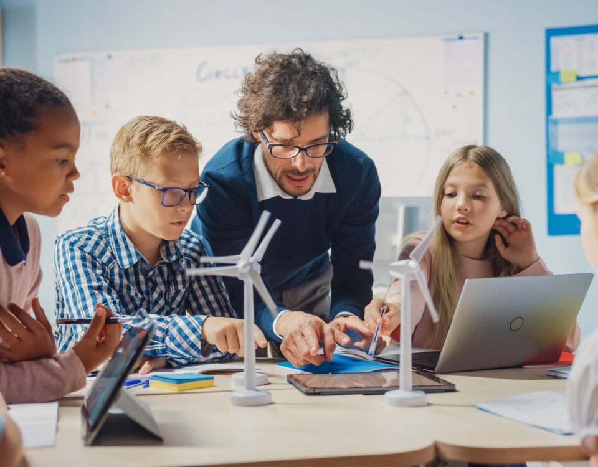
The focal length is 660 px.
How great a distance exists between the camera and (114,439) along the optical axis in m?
0.98

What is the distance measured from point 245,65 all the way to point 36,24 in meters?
1.32

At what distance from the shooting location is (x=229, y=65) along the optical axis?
12.7ft

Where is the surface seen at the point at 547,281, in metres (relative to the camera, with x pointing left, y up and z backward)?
(-0.55, -0.11, -1.46)

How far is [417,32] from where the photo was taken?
148 inches

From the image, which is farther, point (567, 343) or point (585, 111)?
point (585, 111)

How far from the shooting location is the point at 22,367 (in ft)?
3.90

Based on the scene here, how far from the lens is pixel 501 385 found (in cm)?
138

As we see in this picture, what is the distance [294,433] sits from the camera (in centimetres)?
100

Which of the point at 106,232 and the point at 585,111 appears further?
the point at 585,111

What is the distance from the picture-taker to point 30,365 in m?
1.20

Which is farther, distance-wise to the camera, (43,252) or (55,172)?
(43,252)

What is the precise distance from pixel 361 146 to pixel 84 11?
1878mm

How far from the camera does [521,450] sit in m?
0.93

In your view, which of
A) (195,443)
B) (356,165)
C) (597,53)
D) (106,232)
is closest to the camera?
(195,443)

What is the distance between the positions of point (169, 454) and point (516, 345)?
94 cm

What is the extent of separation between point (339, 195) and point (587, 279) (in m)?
0.80

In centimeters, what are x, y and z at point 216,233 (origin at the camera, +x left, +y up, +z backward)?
(24, 0, -194)

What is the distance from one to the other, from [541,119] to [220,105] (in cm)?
182

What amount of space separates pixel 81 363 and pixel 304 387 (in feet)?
1.43

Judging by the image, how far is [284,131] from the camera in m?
1.83

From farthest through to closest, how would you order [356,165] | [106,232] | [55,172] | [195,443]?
[356,165] → [106,232] → [55,172] → [195,443]

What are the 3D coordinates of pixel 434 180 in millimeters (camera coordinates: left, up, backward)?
(-756, 294, -3684)
